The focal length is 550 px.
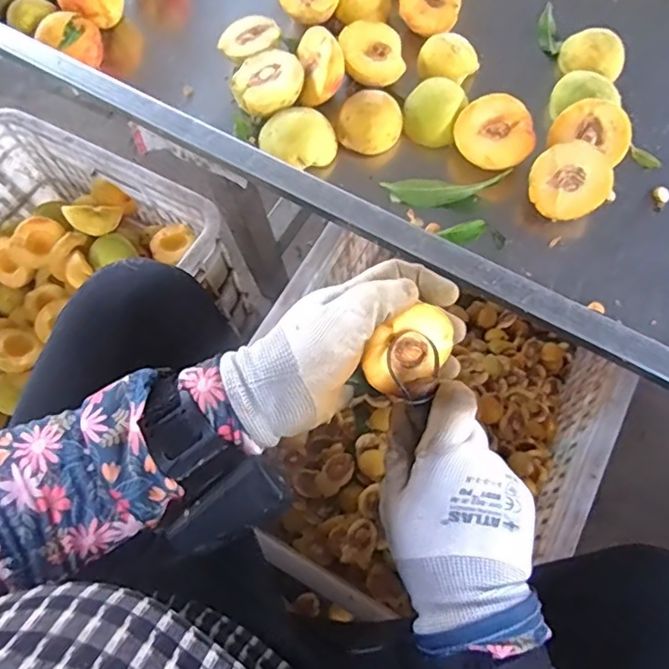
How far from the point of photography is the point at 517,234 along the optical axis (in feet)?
1.52

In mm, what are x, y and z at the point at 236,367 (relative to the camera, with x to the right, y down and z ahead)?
(-54, 18, 308)

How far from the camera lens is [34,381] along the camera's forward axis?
1.359ft

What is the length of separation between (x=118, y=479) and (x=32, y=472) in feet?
0.15

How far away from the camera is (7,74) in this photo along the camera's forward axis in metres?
1.07

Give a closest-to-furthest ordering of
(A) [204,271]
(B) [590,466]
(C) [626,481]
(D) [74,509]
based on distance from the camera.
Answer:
(D) [74,509], (B) [590,466], (A) [204,271], (C) [626,481]

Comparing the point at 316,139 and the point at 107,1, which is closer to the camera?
the point at 316,139

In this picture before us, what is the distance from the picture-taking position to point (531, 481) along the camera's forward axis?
2.007 ft

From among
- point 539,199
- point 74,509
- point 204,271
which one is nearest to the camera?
point 74,509

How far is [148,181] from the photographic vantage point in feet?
2.14

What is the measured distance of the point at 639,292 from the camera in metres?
0.43

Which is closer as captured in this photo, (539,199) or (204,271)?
(539,199)

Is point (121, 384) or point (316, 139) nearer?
point (121, 384)

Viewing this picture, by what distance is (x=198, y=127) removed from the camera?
45.8 centimetres

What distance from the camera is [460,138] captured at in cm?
47.0

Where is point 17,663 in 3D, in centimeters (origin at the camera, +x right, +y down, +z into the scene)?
(-11.9, 12.3, 21.1)

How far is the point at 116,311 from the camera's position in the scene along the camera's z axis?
398mm

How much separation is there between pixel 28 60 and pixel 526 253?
0.47 m

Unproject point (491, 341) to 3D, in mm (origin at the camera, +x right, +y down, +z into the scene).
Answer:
(225, 10, 789)

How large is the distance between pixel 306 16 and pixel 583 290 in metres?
0.37

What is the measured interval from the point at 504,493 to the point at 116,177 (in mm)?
591

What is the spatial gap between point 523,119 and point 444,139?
0.07 meters

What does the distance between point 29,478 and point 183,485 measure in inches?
3.12
